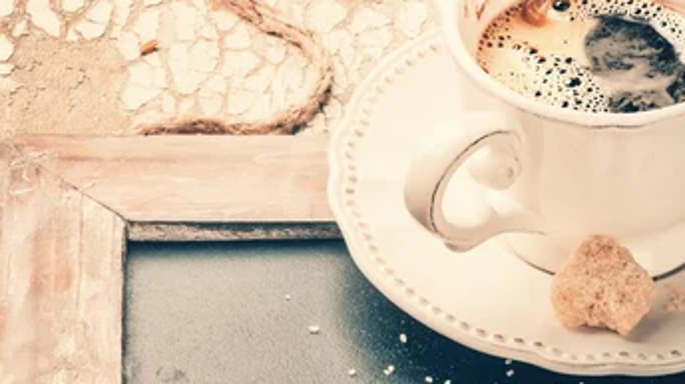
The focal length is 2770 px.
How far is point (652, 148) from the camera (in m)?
0.709
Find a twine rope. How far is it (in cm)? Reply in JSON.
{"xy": [263, 8], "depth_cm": 87.2}
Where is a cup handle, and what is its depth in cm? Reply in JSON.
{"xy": [482, 170], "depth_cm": 72.5}
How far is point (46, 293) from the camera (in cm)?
77.2
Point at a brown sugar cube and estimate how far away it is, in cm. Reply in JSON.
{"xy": [602, 287], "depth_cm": 72.6}
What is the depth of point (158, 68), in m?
0.869
